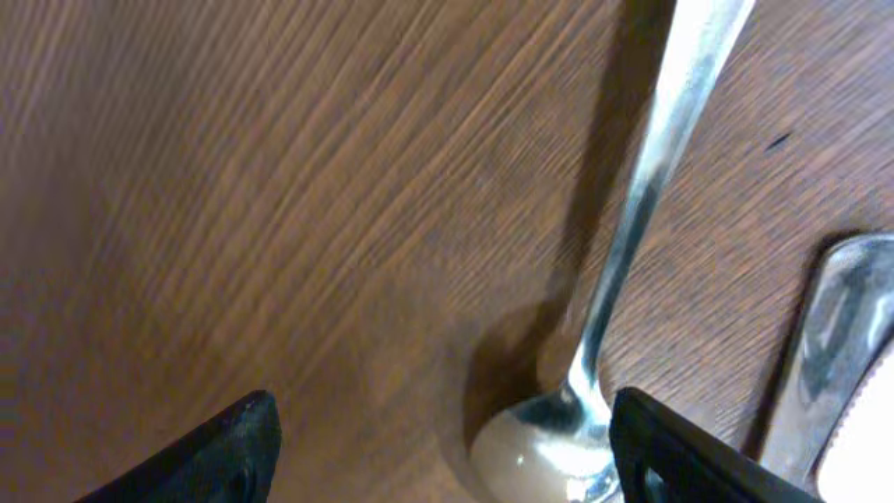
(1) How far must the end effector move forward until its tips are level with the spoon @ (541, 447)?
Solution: about 2.1 cm
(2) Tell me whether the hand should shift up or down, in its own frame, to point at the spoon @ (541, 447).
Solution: down
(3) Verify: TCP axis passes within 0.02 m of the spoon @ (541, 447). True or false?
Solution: false
